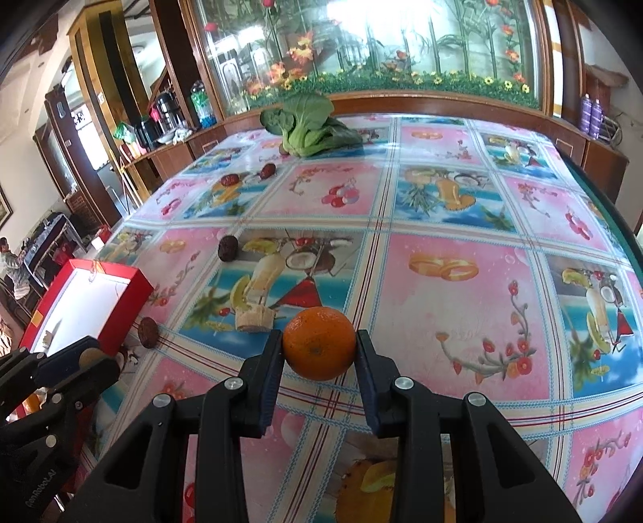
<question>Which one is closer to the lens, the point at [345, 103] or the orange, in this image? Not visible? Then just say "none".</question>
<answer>orange</answer>
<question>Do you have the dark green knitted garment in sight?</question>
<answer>No</answer>
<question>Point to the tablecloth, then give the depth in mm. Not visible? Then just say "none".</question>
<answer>[462, 306], 140 millimeters</answer>
